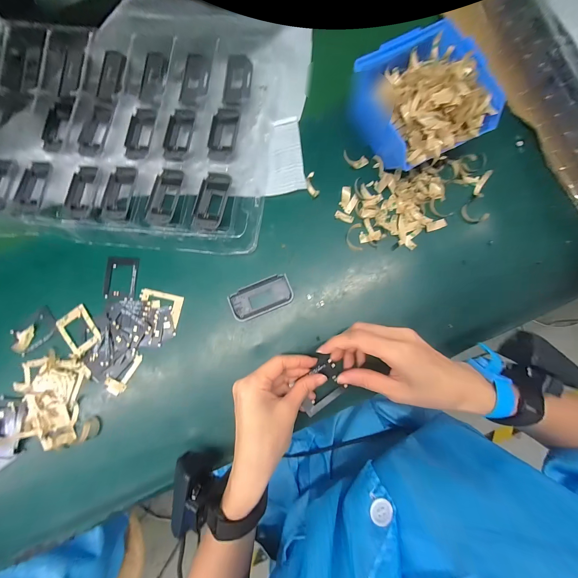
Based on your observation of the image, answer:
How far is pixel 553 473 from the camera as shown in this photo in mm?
254

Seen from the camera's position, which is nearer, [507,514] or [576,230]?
[507,514]

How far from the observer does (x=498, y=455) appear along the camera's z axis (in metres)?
0.25

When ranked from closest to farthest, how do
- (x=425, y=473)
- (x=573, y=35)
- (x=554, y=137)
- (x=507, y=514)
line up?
(x=507, y=514)
(x=425, y=473)
(x=573, y=35)
(x=554, y=137)

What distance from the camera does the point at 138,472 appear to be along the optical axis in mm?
290

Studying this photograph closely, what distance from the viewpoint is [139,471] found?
290 millimetres

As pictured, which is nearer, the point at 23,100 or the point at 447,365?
the point at 447,365

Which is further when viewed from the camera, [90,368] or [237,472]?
[90,368]

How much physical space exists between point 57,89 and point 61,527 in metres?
0.56

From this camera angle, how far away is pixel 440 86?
0.913ft

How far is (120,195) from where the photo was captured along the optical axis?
0.33 m

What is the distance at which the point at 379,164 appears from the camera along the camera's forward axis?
33.2cm

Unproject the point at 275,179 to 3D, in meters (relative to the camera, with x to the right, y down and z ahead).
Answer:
(-0.017, -0.142, 0.334)

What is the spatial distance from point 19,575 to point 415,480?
1.835ft

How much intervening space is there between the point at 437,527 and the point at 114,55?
2.174 feet

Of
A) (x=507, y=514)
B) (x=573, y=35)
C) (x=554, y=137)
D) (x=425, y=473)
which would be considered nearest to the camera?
(x=507, y=514)

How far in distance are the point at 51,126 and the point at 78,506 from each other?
48.7cm

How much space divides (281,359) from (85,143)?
0.39 meters

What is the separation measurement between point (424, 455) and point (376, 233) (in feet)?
0.83

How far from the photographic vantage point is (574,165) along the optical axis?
31.6 centimetres

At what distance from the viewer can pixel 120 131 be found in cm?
34.4

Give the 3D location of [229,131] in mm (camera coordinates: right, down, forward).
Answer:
(-78, -207, 337)

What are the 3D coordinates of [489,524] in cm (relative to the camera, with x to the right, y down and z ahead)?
(15.2, 17.9, 19.3)
